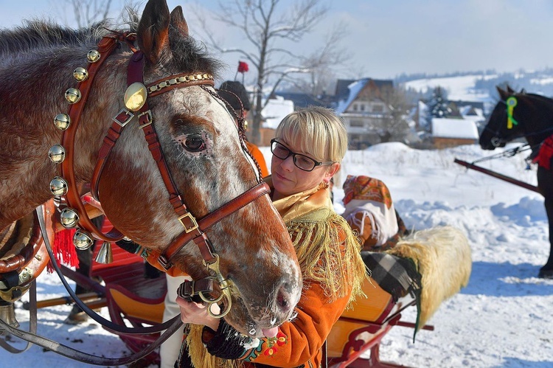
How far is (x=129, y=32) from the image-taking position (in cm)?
153

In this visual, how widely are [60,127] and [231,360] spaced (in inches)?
41.8

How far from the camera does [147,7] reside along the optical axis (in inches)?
51.0

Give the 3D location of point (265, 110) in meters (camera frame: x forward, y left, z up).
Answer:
(25.50, 0.62, 4.23)

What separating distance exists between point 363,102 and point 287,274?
53.5 m

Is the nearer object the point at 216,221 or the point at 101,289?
the point at 216,221

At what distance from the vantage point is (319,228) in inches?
67.7

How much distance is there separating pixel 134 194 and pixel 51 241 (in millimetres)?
940

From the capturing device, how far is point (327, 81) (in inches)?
824

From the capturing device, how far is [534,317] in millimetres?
4668

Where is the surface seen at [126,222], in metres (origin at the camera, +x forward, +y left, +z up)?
(1.38, 0.47, -0.12)

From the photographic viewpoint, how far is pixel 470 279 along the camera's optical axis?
5.78m

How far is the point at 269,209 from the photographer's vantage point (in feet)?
4.51

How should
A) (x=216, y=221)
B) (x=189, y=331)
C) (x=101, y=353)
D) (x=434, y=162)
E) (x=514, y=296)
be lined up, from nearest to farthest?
(x=216, y=221)
(x=189, y=331)
(x=101, y=353)
(x=514, y=296)
(x=434, y=162)

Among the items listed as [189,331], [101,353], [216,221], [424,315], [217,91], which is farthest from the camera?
[101,353]

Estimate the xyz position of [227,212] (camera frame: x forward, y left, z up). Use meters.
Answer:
(1.31, 0.15, -0.08)

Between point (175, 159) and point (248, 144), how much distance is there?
1841mm

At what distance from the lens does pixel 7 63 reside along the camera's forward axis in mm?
1689

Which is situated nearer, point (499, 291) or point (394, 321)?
point (394, 321)

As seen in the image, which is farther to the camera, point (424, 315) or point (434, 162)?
point (434, 162)

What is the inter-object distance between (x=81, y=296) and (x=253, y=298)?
10.3 ft

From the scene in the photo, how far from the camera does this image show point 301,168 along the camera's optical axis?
196 centimetres

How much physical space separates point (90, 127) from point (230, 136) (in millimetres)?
450
